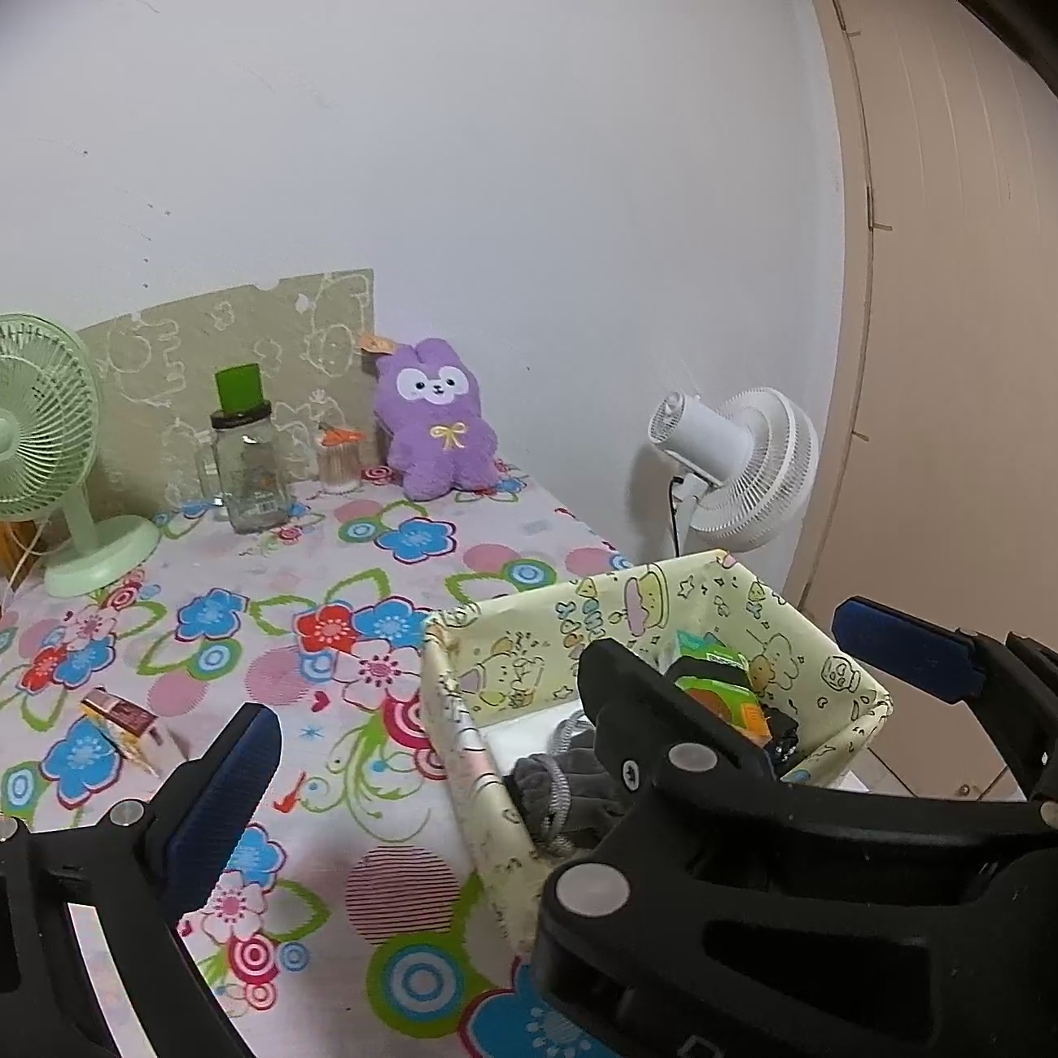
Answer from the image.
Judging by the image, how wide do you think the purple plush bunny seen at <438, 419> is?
Probably around 12.1 cm.
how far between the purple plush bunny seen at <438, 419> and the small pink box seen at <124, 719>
They're about 46.0 cm apart.
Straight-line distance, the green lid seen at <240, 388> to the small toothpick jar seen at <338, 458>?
Around 16.0 cm, point to point.
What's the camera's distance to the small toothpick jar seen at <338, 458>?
Around 59.4 cm.
